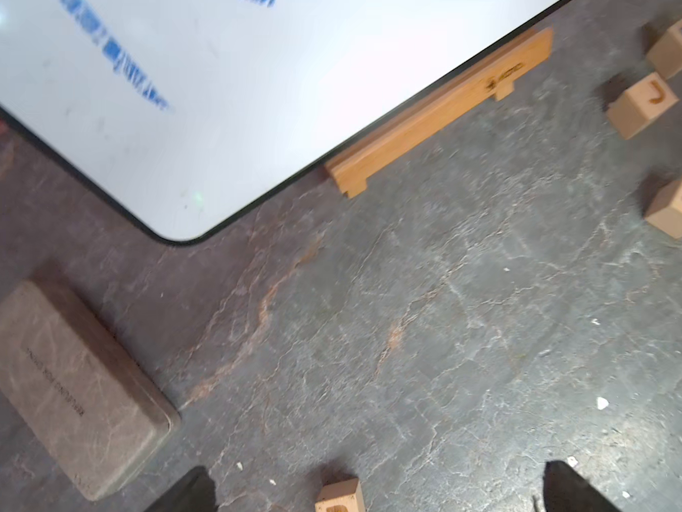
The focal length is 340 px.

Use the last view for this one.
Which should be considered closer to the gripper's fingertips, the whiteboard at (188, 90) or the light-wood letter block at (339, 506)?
The light-wood letter block.
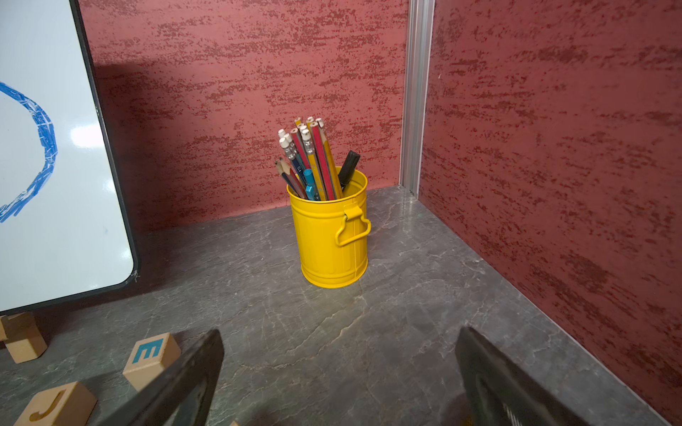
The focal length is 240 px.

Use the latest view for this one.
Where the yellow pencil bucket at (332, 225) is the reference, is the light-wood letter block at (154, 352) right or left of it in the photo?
Left.
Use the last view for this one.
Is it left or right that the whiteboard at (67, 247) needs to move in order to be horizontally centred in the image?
Right.
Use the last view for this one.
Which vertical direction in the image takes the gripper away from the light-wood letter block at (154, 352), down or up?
Up.
